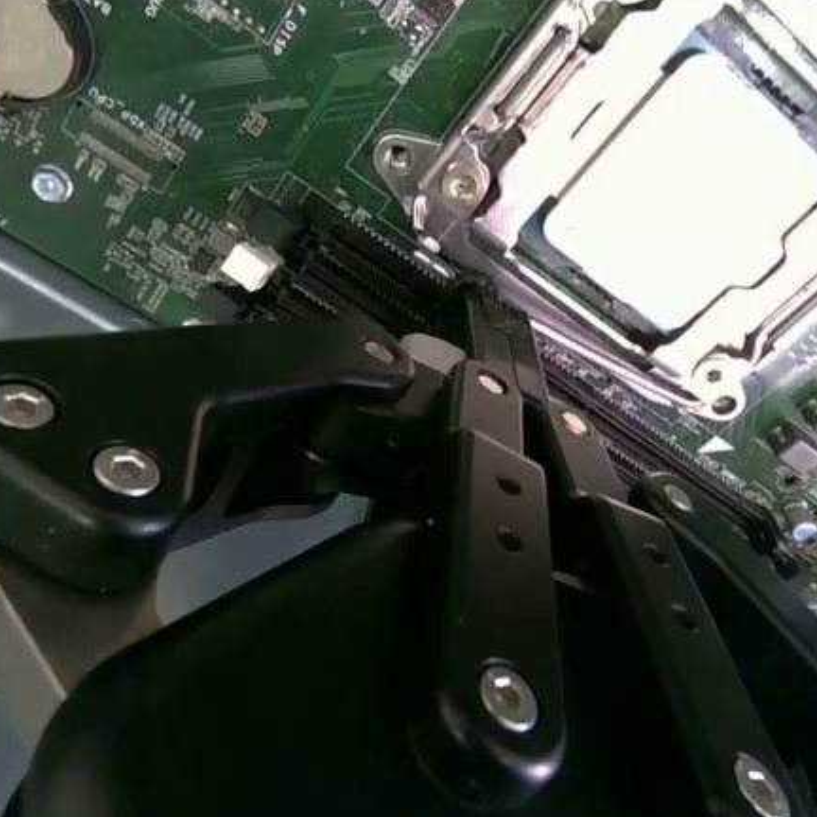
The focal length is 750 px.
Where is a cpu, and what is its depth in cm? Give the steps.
Pixel: (685, 180)
Edges: (611, 294), (776, 109)
Size in pixels = sqrt((776 - 611)^2 + (294 - 109)^2) = 248 px
True size: about 4.4 cm
Depth = focal length * true size / size in pixels = 750 * 4.4 / 248 = 13.3 cm
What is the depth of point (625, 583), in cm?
8.8
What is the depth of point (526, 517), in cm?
9.1
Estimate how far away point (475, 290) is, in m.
0.155
